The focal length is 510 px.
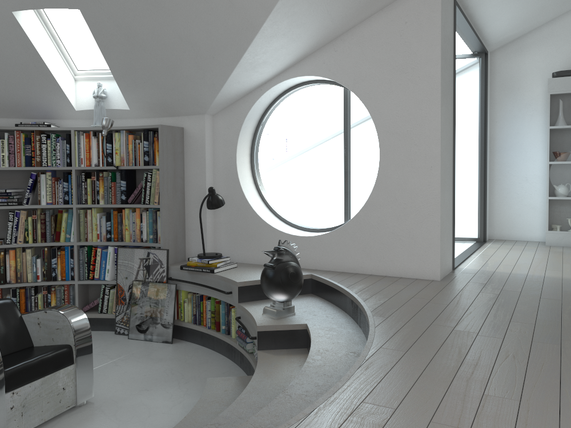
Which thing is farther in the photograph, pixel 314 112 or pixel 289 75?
pixel 314 112

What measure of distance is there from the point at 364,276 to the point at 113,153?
2748 millimetres

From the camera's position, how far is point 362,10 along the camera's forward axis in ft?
13.3

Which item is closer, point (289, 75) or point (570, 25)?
point (289, 75)

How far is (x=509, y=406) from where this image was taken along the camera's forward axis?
1.89m

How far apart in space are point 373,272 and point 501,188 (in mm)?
3173

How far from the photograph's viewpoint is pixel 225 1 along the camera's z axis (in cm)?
359

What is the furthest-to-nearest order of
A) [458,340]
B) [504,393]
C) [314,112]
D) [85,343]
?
[314,112] > [85,343] > [458,340] > [504,393]

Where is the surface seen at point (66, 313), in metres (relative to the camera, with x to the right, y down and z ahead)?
(-1.48, 0.67, 3.43)

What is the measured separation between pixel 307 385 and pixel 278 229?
7.95 ft

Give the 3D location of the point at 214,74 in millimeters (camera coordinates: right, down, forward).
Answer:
(-615, -1217, 4374)

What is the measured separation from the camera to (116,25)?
4134mm

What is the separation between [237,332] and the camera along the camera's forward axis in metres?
4.11

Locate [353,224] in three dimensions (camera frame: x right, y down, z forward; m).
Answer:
(0.60, 0.09, 4.44)

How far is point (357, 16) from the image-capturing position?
4.15m

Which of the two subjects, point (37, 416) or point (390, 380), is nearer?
point (390, 380)

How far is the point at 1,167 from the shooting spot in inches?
192

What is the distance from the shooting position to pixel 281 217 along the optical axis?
509cm

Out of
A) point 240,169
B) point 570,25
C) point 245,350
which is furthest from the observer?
point 570,25

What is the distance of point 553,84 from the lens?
19.4 ft

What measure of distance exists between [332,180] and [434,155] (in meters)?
20.9

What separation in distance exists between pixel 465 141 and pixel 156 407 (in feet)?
87.0

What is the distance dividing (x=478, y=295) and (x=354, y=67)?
6.98ft
